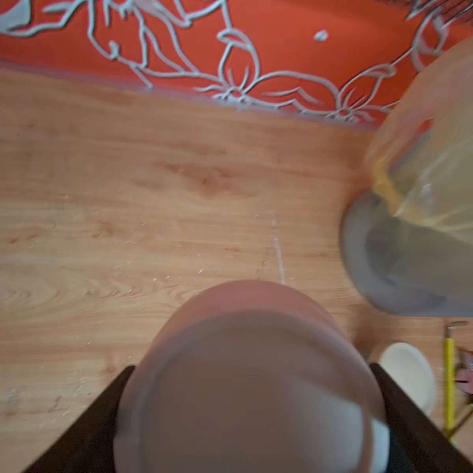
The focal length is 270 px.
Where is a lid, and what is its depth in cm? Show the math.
Pixel: (248, 347)
Opposite edges: (125, 391), (378, 391)
Size in the image = 378 - 125 = 253 px
Actual size: about 7.1 cm
Distance from the camera = focal length * actual size / size in the image = 270 * 7.1 / 253 = 7.6 cm
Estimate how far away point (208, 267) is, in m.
0.400
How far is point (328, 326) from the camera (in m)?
0.076
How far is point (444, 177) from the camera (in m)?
0.224
